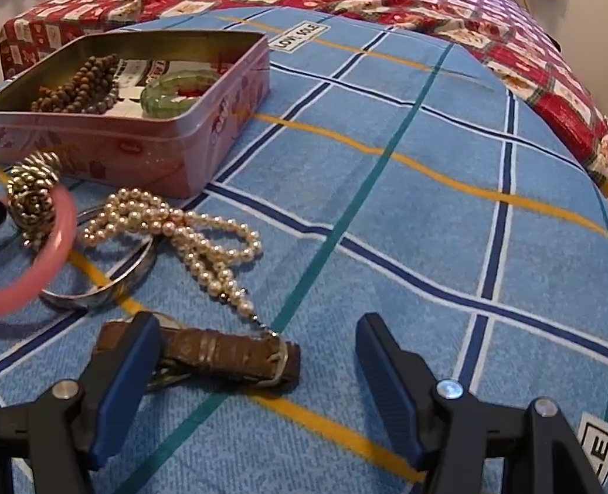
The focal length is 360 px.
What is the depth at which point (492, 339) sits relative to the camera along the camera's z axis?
133 mm

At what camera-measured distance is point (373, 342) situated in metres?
0.101

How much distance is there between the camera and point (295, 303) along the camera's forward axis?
147 millimetres

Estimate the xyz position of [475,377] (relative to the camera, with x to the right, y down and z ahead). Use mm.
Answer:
(67, 50, 121)

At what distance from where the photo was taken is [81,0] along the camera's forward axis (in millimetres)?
654

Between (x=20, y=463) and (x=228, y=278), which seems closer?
(x=20, y=463)

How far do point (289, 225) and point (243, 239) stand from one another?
0.077ft

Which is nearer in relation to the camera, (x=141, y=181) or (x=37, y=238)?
(x=37, y=238)

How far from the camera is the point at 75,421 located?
0.061 m

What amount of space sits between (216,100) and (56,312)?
5.36 inches

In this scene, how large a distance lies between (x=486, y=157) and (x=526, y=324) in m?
0.126

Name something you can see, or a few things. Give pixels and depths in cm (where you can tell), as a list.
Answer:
- thin metal bangle (125, 281)
- green bangle (166, 96)
- pink rectangular tin (160, 143): 15.8 cm
- brown leather watch strap (231, 351): 11.8 cm
- blue checked blanket (383, 237): 17.0 cm

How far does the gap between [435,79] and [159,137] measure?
253 mm

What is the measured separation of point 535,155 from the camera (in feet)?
0.711

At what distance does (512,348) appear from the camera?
0.420 feet

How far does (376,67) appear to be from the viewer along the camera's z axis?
298 mm

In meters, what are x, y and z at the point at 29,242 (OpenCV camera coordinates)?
(-0.143, 0.000, 0.149)

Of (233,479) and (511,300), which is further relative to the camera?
(511,300)
